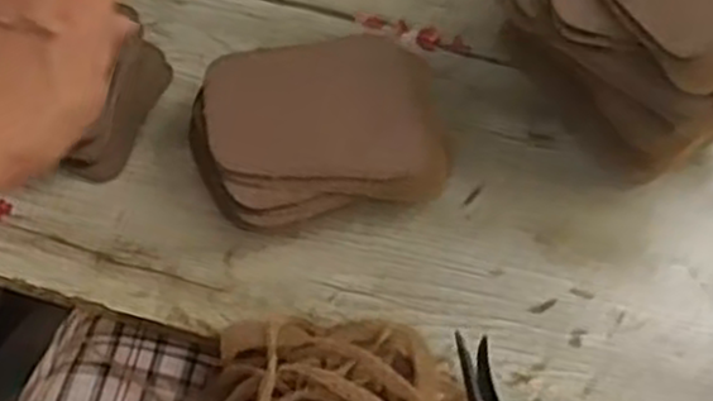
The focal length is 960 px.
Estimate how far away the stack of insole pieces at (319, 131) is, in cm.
50.8
